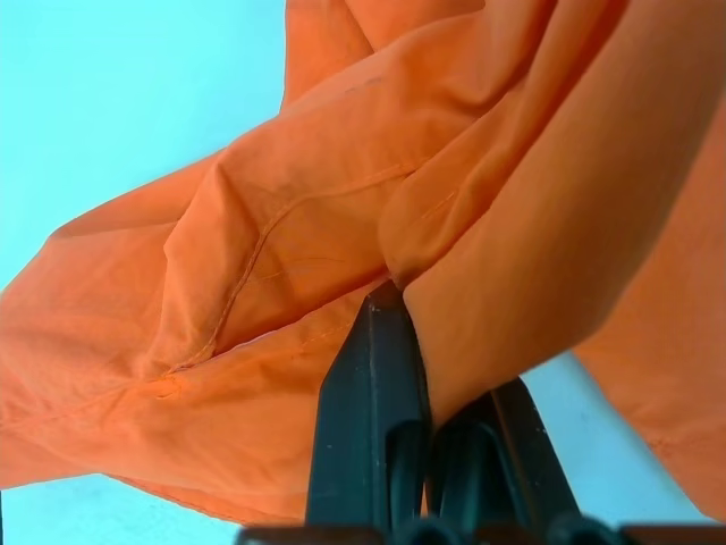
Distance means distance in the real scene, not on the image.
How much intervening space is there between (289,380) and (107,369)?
6.3 centimetres

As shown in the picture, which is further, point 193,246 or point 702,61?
point 193,246

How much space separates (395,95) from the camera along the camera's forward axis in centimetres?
8.4

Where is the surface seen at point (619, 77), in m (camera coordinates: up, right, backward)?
(0.031, 0.041, -0.071)

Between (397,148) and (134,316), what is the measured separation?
0.092m

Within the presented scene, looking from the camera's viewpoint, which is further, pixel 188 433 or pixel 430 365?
pixel 188 433

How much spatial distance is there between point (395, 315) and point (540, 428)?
0.087 ft

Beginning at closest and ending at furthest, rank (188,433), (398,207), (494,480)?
(494,480), (398,207), (188,433)

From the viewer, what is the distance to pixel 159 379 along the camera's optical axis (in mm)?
122

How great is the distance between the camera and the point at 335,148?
90mm

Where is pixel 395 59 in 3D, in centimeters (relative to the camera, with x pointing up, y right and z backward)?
(4.0, 0.6, -8.3)

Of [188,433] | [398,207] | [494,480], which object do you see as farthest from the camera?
[188,433]

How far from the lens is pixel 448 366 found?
2.57 inches

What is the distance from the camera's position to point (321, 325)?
0.343ft

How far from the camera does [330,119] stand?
0.090m

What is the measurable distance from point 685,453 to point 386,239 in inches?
5.08

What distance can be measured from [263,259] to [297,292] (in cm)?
1.1

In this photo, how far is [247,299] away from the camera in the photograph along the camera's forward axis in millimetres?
109

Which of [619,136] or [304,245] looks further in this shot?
[304,245]

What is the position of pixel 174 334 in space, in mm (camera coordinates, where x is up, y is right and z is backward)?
(-16, -48, -115)

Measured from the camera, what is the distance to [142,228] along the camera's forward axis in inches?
5.08

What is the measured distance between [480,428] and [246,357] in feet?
0.209

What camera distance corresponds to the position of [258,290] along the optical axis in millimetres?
108
